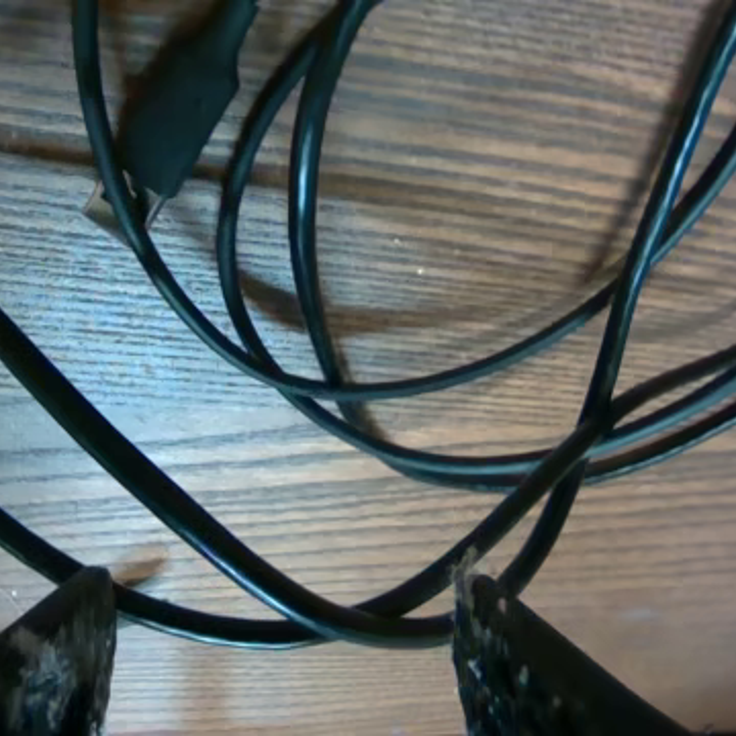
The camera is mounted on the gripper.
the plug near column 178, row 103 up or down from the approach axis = up
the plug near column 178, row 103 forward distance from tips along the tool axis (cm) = 6.2
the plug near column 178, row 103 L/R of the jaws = left
